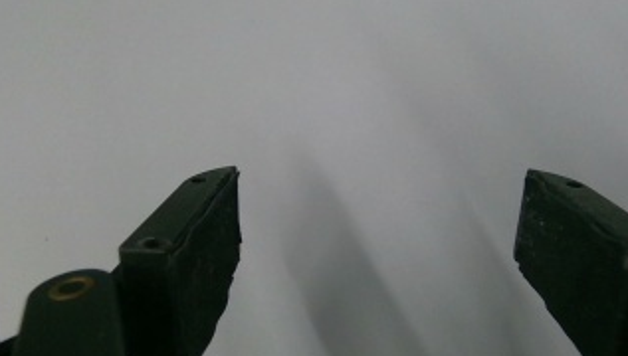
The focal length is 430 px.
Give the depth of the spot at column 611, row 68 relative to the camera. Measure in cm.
12.3cm.

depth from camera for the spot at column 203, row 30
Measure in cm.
16.6cm.

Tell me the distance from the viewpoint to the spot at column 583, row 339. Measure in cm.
7.2cm.

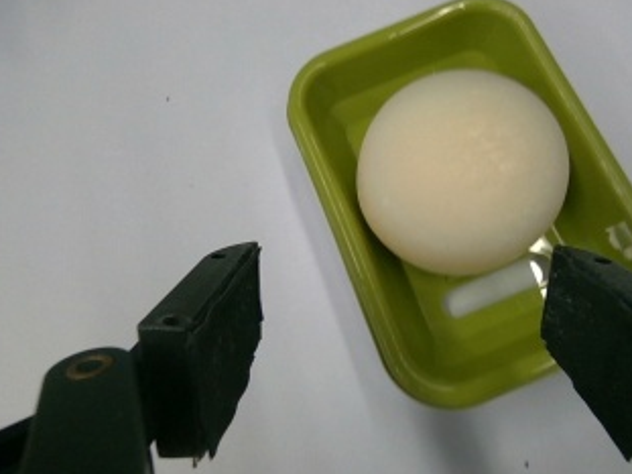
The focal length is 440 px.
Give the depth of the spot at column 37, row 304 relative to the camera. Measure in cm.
19.8cm.

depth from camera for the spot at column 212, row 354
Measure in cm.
7.1cm.

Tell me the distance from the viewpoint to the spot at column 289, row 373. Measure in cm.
16.9cm.

